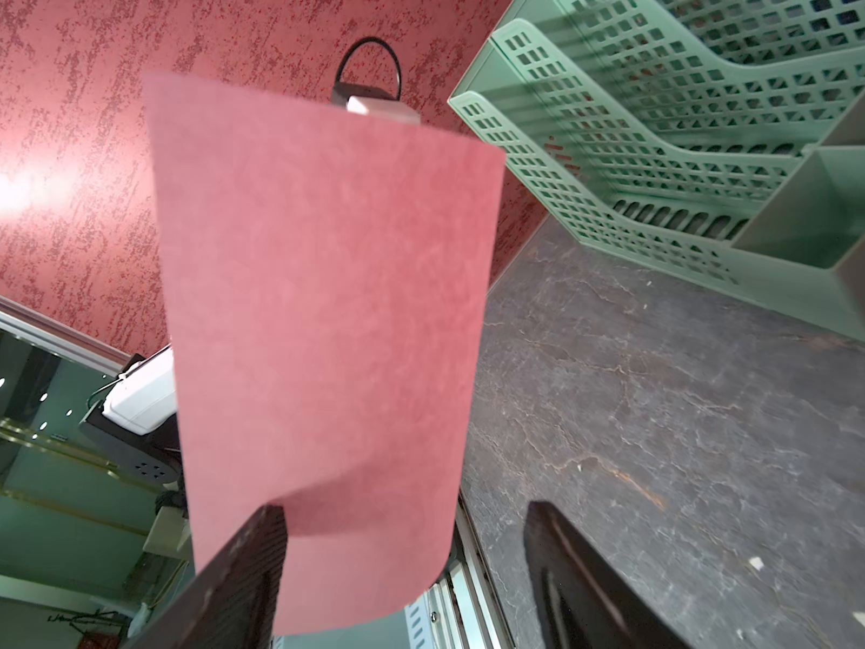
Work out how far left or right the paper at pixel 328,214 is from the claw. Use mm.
The TCP must translate sideways to align with the paper at pixel 328,214, by 15 mm left.
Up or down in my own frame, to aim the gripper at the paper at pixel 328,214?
To aim directly at the paper at pixel 328,214, the end effector must shift, in its own frame, up.
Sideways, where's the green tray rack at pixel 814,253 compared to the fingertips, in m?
Centering the tool tip on the green tray rack at pixel 814,253 calls for a sideways translation of 0.327 m right.
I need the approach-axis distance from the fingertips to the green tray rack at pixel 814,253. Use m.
In the pointing direction, the distance still to close between the jaws and the green tray rack at pixel 814,253 is 0.218 m.
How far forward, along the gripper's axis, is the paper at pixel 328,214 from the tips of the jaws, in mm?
In the gripper's forward direction, the gap from the tips to the paper at pixel 328,214 measures 11 mm.
